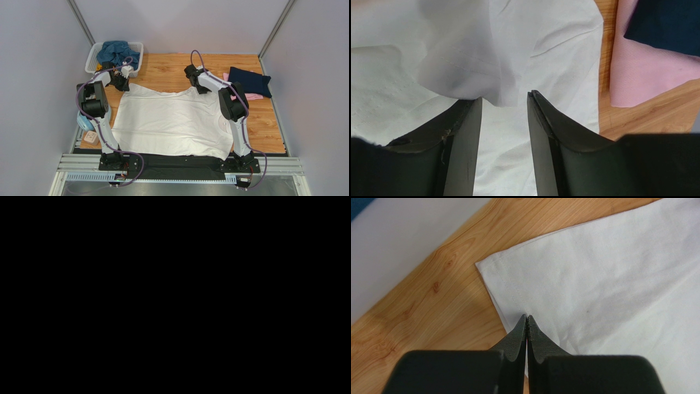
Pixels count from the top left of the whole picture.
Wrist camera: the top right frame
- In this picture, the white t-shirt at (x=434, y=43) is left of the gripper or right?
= left
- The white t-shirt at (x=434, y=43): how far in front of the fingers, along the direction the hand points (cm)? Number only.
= 0.7
